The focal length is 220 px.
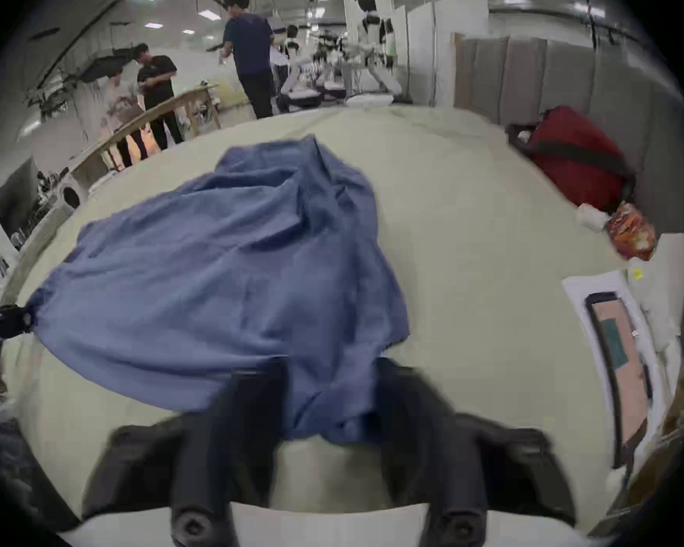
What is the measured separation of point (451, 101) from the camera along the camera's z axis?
2.142 ft

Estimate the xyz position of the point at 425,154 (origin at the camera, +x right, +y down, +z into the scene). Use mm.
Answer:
(116, -161, 261)

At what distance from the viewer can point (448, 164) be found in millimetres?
243

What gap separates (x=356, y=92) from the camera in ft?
5.617

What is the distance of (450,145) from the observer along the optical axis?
286mm

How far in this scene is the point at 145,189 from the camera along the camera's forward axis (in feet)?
1.071

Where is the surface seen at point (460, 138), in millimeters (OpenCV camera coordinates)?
(213, -235, 308)

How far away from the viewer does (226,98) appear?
4584 millimetres

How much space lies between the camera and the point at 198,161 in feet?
1.178

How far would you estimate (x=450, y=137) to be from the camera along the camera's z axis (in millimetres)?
309

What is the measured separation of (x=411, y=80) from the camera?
98.70 inches
